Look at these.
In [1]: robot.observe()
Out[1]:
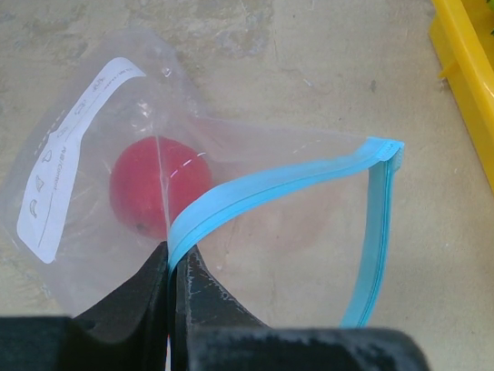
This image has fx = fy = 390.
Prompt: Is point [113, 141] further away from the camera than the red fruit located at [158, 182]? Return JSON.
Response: {"estimate": true}

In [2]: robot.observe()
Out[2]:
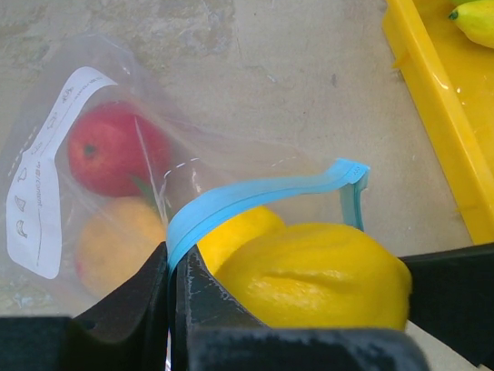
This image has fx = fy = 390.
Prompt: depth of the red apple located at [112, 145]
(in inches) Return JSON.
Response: {"estimate_in": 10.4}

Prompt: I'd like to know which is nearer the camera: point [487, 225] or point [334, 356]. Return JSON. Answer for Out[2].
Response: {"estimate": "point [334, 356]"}

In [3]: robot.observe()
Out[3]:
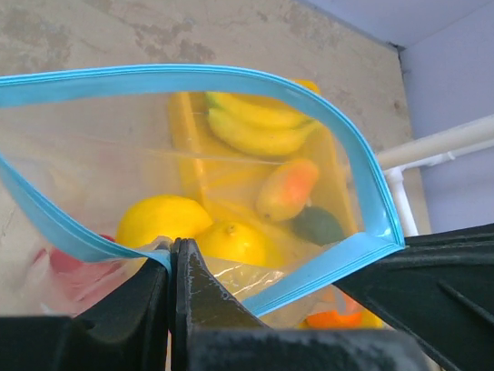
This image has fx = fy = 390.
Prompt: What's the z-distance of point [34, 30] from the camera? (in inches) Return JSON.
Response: {"estimate_in": 16.1}

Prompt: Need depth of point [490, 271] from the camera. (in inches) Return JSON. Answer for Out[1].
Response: {"estimate_in": 12.1}

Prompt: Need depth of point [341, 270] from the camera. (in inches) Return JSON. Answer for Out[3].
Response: {"estimate_in": 5.9}

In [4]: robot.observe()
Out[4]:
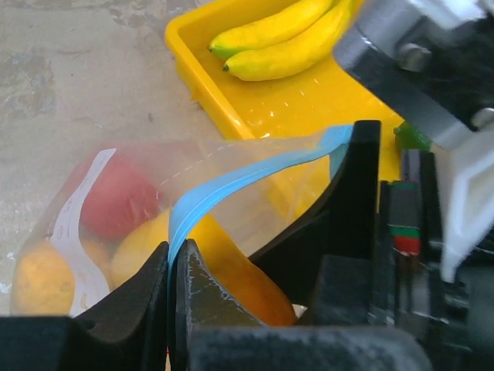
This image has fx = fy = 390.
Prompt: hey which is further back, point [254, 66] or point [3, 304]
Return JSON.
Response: {"estimate": "point [254, 66]"}

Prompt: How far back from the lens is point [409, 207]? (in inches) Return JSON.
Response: {"estimate_in": 4.7}

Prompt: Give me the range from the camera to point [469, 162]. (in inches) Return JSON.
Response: {"estimate_in": 4.0}

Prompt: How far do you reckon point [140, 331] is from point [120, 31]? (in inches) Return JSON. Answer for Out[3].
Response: {"estimate_in": 19.4}

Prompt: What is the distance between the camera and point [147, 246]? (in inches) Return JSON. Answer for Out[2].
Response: {"estimate_in": 11.4}

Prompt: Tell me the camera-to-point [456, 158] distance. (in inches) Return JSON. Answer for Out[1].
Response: {"estimate_in": 12.7}

